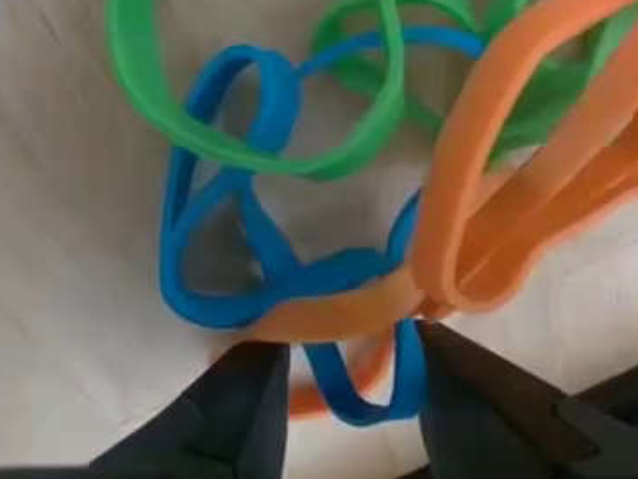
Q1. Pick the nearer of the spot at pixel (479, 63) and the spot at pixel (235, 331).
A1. spot at pixel (479, 63)

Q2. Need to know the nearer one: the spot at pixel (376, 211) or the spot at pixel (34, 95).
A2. spot at pixel (34, 95)

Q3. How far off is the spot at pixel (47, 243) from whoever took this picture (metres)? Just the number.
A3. 0.083

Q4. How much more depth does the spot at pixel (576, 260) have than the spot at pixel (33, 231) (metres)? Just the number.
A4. 0.041

